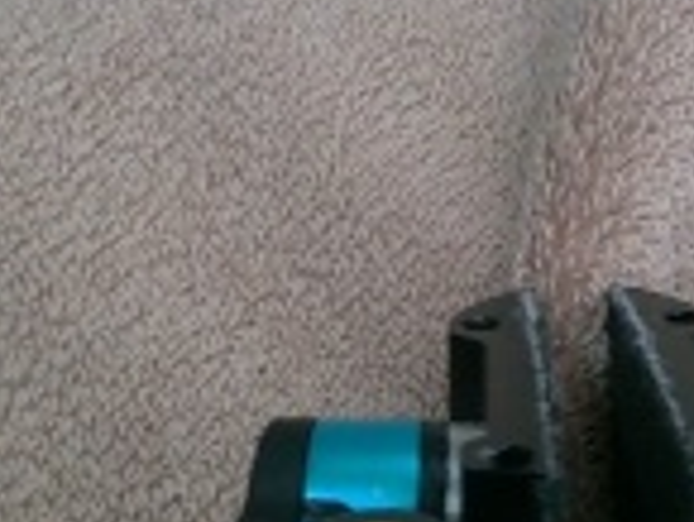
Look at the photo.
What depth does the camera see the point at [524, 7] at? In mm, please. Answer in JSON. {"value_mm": 130}
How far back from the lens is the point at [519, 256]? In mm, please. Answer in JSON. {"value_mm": 106}
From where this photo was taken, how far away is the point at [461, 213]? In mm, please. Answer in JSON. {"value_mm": 112}
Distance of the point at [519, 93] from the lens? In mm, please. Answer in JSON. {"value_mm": 121}
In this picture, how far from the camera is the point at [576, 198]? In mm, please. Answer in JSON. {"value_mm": 105}
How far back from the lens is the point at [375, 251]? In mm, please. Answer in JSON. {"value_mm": 110}
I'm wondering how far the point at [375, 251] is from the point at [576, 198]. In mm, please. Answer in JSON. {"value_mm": 22}
